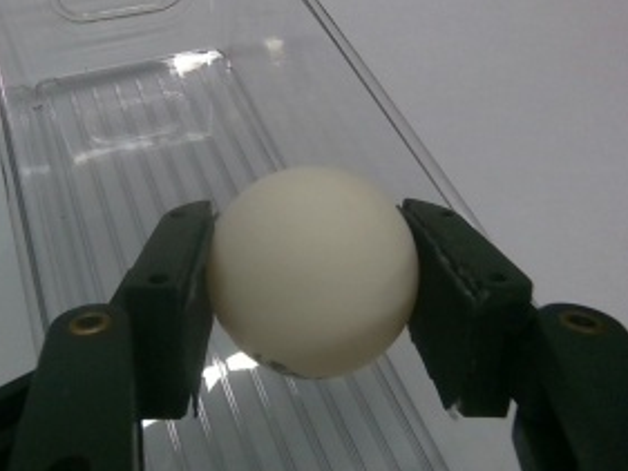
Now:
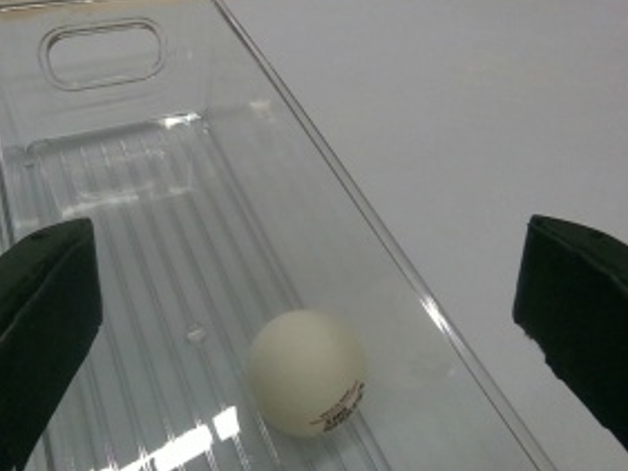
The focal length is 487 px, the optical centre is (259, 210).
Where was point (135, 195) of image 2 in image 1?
[152, 140]
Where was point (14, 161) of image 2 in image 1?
[21, 103]
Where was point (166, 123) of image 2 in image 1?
[185, 62]
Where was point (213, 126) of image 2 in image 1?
[237, 64]
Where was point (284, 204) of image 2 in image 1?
[316, 152]
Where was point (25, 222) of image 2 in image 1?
[35, 168]
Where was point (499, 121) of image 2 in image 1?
[552, 62]
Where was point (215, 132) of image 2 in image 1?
[239, 72]
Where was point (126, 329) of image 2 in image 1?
hidden
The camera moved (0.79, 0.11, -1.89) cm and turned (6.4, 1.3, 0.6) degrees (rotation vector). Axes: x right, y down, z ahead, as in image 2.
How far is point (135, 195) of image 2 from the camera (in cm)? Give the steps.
In image 1: (152, 140)
Lens distortion: small
Without the rotation = (152, 140) rotated by (-6.4, -1.3, -0.6) degrees = (141, 196)
Disparity in x = 141 - 135 = 6 px, too small to triangulate
Depth ≈ 23.0 cm
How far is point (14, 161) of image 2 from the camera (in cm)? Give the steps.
In image 1: (21, 103)
Lens distortion: small
Without the rotation = (21, 103) rotated by (-6.4, -1.3, -0.6) degrees = (11, 161)
Disparity in x = 11 - 14 = -3 px, too small to triangulate
Depth ≈ 23.3 cm
